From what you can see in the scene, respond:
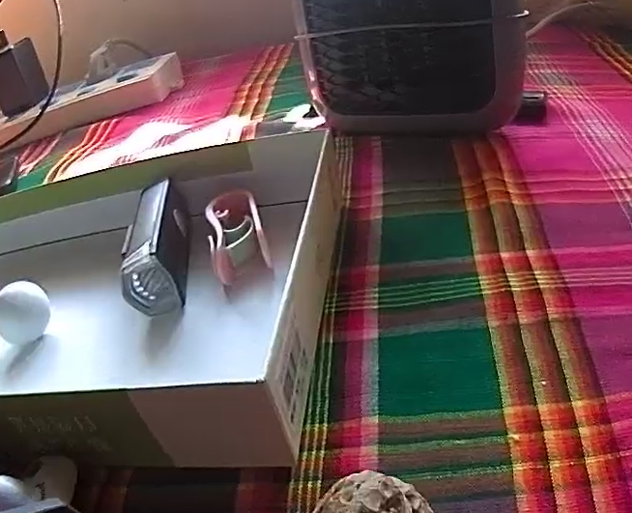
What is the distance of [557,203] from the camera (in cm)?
24.5

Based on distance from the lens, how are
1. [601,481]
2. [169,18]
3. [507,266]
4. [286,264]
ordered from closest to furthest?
[601,481]
[507,266]
[286,264]
[169,18]

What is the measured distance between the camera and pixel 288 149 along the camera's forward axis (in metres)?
0.26

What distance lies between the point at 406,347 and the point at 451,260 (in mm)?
50

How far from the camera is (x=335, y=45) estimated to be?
0.30 m

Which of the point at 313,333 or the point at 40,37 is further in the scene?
the point at 40,37

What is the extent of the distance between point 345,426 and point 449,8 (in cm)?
20.4

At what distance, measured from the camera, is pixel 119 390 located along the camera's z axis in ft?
0.48

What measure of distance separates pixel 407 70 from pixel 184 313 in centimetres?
16.3

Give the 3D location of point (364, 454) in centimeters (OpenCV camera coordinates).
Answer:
(1.3, 5.4, 15.8)

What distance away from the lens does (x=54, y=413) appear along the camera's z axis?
0.15 metres

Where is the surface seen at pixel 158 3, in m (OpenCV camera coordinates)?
(-0.170, -0.280, 0.590)

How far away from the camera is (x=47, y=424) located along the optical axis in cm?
15.8

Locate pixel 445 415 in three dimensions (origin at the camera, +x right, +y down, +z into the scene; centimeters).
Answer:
(3.7, 4.5, 16.3)

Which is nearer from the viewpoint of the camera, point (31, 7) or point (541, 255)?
point (541, 255)

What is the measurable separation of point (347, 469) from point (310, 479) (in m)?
0.01

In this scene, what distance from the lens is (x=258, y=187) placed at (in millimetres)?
272

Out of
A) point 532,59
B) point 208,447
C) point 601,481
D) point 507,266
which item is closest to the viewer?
point 601,481

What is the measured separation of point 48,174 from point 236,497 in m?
0.33

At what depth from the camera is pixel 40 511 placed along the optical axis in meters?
0.12

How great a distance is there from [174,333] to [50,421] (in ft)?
0.22

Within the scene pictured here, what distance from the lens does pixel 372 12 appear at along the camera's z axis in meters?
0.28

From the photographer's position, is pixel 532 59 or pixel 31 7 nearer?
pixel 532 59
